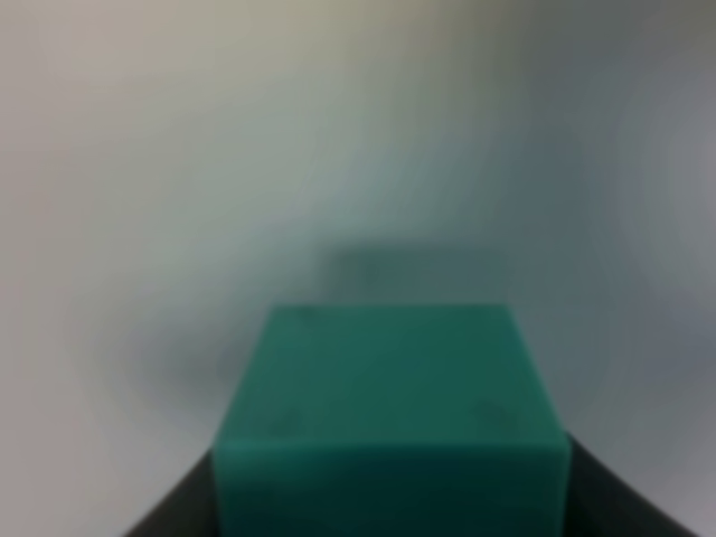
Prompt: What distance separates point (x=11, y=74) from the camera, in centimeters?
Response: 12.9 cm

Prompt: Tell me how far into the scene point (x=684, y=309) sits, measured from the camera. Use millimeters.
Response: 158 mm

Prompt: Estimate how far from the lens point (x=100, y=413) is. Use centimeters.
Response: 16.3 cm

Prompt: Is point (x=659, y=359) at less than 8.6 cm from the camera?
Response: no

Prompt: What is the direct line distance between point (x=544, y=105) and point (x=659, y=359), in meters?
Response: 0.070 m

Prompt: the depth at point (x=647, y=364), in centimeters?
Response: 16.4 cm

